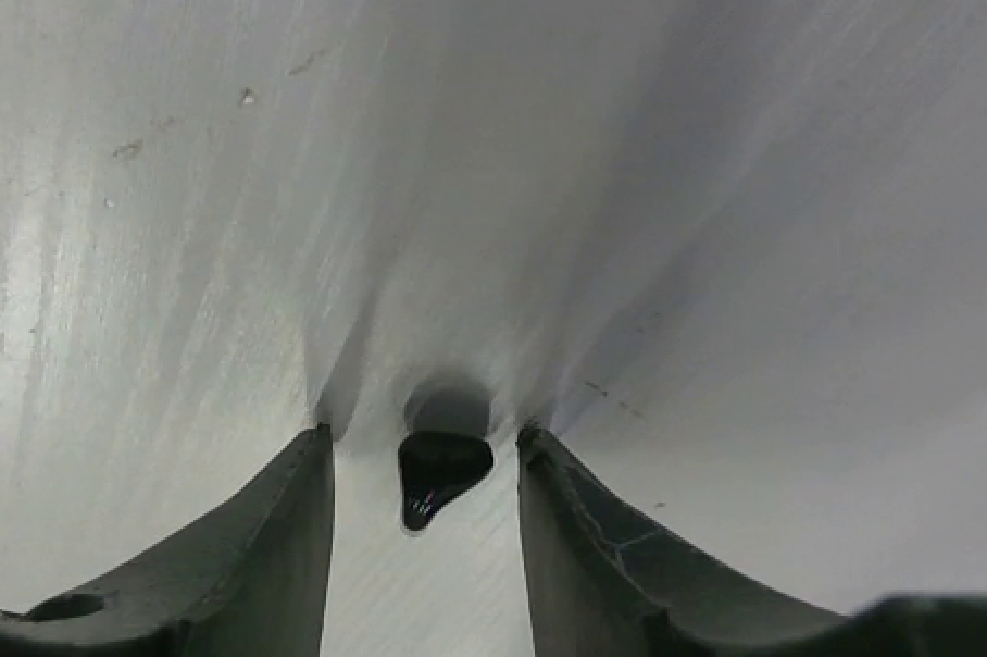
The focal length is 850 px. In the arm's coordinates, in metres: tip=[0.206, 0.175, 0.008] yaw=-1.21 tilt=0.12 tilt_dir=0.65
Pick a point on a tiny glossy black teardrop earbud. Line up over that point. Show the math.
Tiny glossy black teardrop earbud: at (442, 473)
Spot straight below the gripper: (426, 444)
Offset right in the picture: about 0.003 m
Offset up in the picture: about 0.001 m
Picture right, in the arm's axes = (cos(yaw), sin(yaw)) = (cos(-1.21), sin(-1.21)) = (0.353, -0.936)
Picture up, in the arm's axes = (-sin(yaw), cos(yaw)) = (0.936, 0.353)
Move = offset right * picture right + offset up * picture up = 0.003 * (0.353, -0.936) + 0.001 * (0.936, 0.353) = (0.002, -0.002) m
Target = tip + move = (0.206, 0.175) + (0.002, -0.002) = (0.208, 0.173) m
Distance to move = sqrt(0.002^2 + (-0.002)^2) = 0.003 m
Lined up already (within 0.02 m)? 0.003 < 0.02, so yes
